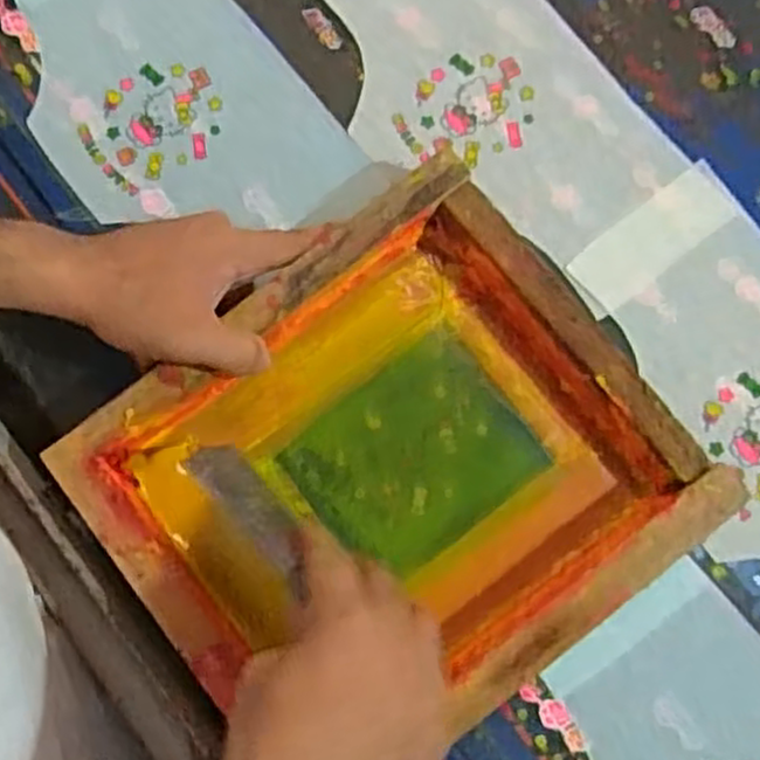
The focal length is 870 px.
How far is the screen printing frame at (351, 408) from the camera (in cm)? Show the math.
Opposite edges: (181, 654), (598, 326)
Actual size ≈ 29.5 cm
Size in the image = sqrt((598 - 181)^2 + (654 - 326)^2) = 531 px
Distance = focal length * actual size / size in the image = 870 * 29.5 / 531 = 48.3 cm
